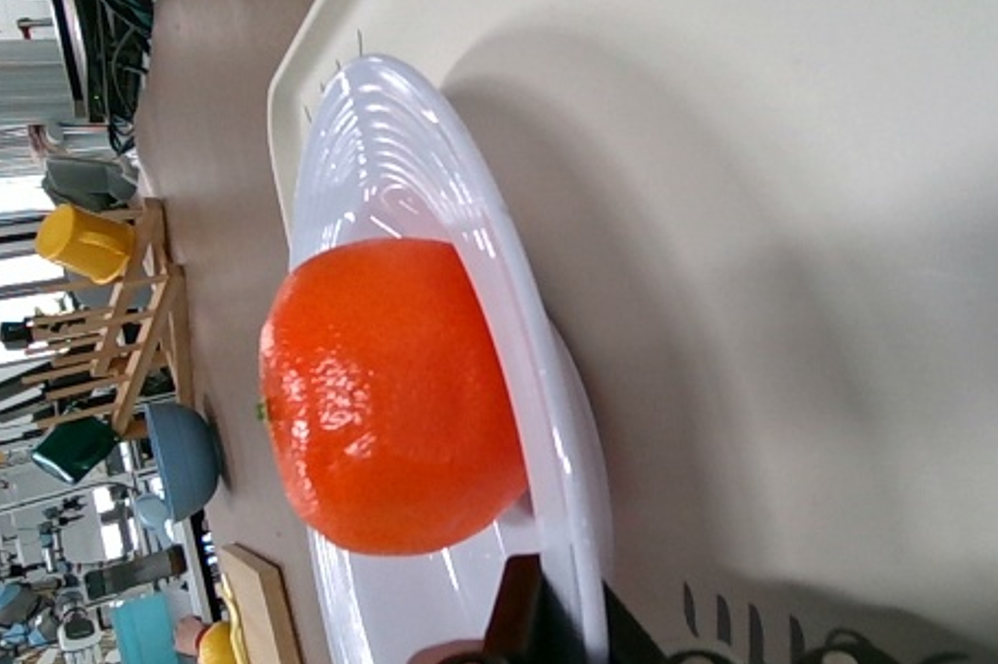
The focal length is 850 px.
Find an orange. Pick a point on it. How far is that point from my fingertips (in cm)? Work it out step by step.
Where the fingertips would meet: at (565, 601), depth: about 16.4 cm
Orange: at (393, 437), depth: about 17.0 cm
Forward = object depth - fingertip depth = 17.0 - 16.4 = 0.6 cm
Right of the fingertips: about -3.5 cm
Down from the fingertips: about -3.1 cm
Total distance = sqrt(forward^2 + right^2 + down^2) = sqrt(0.6^2 + (-3.5)^2 + (-3.1)^2) = 4.7 cm
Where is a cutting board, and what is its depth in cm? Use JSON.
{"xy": [257, 586], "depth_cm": 71.5}
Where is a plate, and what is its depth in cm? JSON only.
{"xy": [389, 167], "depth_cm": 21.1}
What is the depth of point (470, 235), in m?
0.160
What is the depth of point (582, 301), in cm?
19.5
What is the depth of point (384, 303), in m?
0.176
